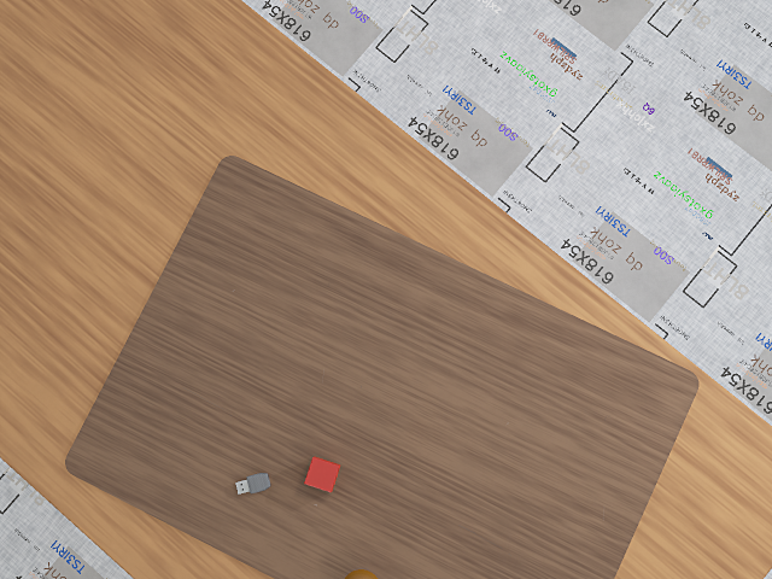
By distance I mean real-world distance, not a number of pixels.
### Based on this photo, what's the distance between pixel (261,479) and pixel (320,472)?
approximately 63 millimeters

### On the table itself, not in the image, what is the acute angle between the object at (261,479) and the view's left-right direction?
approximately 15 degrees

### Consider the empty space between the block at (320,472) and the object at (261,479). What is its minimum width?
approximately 35 millimeters

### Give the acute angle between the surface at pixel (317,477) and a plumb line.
approximately 90 degrees

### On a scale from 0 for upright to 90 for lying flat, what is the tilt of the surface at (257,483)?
approximately 89 degrees

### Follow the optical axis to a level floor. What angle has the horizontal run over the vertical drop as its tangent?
approximately 8 degrees

